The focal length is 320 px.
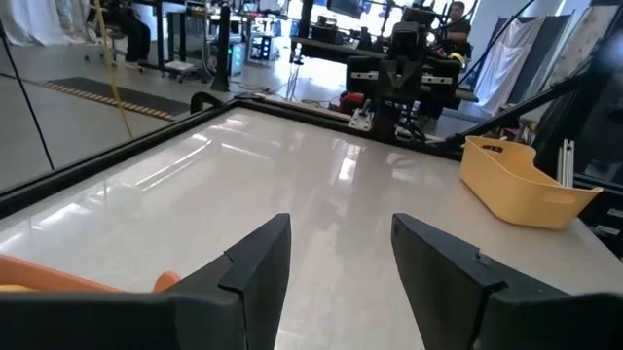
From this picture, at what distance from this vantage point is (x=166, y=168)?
45.6 centimetres

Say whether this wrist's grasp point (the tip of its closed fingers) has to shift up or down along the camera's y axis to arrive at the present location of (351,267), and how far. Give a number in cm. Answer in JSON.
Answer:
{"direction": "down", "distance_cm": 7.7}

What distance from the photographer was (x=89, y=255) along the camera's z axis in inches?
11.42

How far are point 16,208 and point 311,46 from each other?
1319 mm

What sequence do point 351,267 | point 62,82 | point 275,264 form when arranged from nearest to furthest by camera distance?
point 275,264 → point 351,267 → point 62,82

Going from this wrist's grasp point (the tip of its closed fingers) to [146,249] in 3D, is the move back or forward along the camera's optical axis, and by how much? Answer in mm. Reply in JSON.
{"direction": "forward", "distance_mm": 200}

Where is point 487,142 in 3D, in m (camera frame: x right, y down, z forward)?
(0.348, -0.072, 0.630)

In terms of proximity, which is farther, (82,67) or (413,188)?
(82,67)

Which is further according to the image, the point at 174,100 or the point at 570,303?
the point at 174,100

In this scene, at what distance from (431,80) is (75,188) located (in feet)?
1.789

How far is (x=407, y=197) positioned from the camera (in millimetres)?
504

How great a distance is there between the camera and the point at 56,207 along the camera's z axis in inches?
13.40

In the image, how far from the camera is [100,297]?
0.119ft

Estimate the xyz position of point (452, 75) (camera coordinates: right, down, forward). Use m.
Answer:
(0.231, -0.172, 0.524)

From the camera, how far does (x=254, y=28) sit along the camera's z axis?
385.2 centimetres

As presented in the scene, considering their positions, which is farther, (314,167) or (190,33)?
(190,33)

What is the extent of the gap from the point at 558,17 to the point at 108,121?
435.7cm

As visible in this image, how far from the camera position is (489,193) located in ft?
1.649

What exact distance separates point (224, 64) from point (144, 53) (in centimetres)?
100.1

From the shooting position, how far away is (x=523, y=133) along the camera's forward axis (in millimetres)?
704

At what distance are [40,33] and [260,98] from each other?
14.627ft

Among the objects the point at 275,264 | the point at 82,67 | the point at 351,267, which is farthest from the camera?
the point at 82,67

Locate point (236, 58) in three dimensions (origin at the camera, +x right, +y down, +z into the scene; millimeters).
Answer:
(-953, -1458, 3839)

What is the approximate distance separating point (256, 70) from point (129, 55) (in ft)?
4.834

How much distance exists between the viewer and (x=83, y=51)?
4149 mm

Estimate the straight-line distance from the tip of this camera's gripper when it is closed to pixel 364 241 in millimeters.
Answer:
283

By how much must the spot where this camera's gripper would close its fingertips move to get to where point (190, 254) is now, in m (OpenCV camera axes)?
(-0.134, 0.057, 0.205)
